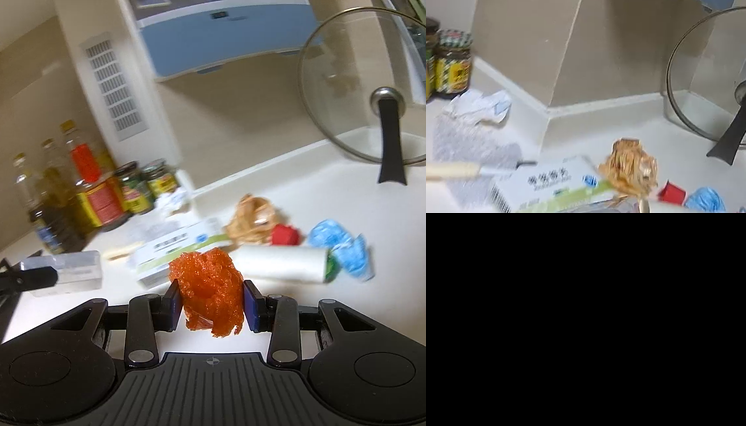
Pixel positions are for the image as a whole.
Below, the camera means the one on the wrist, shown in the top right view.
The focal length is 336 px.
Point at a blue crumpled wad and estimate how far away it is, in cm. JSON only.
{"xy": [707, 202], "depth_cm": 41.0}
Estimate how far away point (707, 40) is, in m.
0.701
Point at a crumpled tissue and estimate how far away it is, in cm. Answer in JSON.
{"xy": [479, 105], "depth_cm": 43.0}
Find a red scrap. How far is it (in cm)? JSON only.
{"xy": [672, 192], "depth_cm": 40.4}
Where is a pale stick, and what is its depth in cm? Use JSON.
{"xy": [434, 171], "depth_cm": 32.9}
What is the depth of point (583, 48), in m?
0.412
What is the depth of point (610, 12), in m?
0.407
